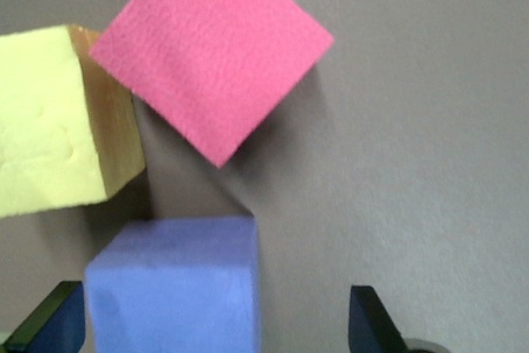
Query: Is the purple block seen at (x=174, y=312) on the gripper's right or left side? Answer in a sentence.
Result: With the gripper as reference, the purple block seen at (x=174, y=312) sits to the left.
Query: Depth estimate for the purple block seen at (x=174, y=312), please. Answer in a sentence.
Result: Looking through the camera, the purple block seen at (x=174, y=312) is about 16.4 cm away.
